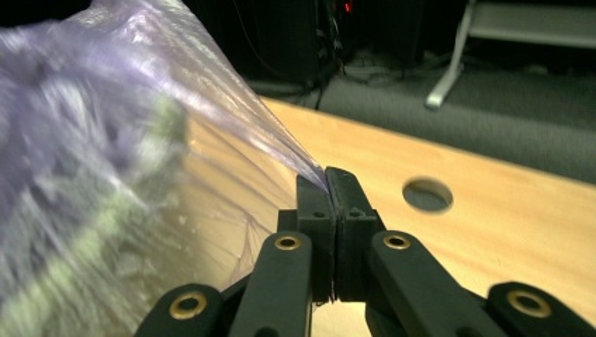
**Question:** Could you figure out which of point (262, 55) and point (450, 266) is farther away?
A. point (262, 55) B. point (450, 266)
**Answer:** A

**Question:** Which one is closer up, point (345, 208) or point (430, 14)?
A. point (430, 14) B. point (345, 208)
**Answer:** B

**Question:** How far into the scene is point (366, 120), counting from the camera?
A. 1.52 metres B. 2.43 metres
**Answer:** A

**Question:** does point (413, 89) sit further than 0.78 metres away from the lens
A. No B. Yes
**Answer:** B

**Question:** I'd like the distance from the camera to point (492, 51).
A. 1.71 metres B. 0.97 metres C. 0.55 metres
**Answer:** A

